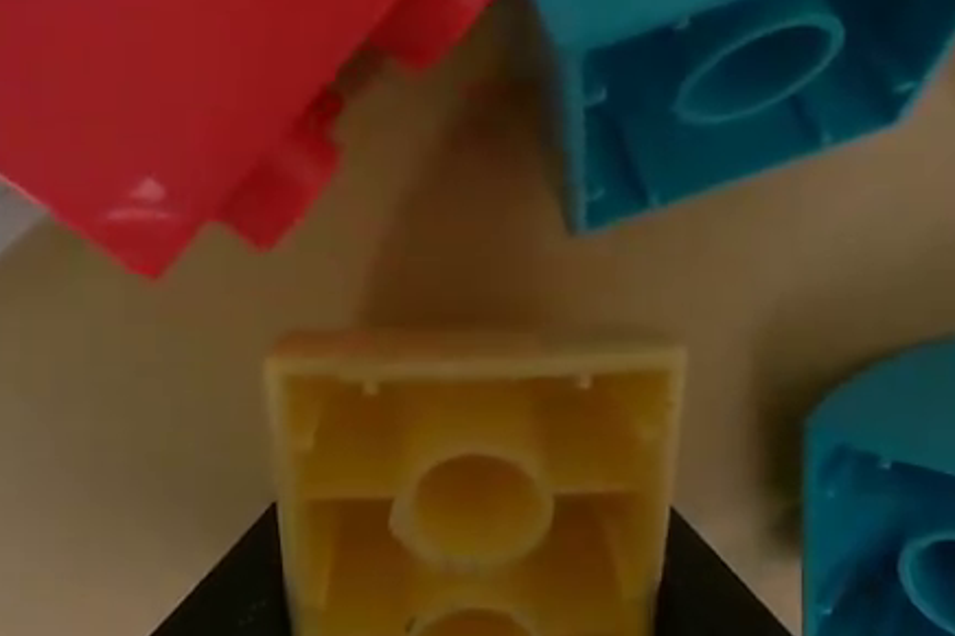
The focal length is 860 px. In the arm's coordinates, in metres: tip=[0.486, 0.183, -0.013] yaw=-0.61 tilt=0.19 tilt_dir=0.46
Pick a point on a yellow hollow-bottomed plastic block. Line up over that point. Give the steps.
Yellow hollow-bottomed plastic block: pixel (472, 571)
Going straight down, the gripper lands at: (463, 540)
Offset right in the image: about -0.001 m
Offset up in the image: about 0.010 m, ignoring height (the point only appears below the landing spot because of the viewpoint)
Image right, in the arm's axes = (cos(yaw), sin(yaw)) = (cos(-0.61), sin(-0.61)) = (0.820, -0.573)
Image up, in the arm's axes = (-sin(yaw), cos(yaw)) = (0.573, 0.820)
Move = offset right * image right + offset up * image up = -0.001 * (0.820, -0.573) + 0.010 * (0.573, 0.820) = (0.005, 0.009) m
Target = tip + move = (0.486, 0.183) + (0.005, 0.009) = (0.491, 0.192) m
Distance to move = sqrt(0.005^2 + 0.009^2) = 0.010 m
Lined up already (within 0.02 m)? 0.010 < 0.02, so yes
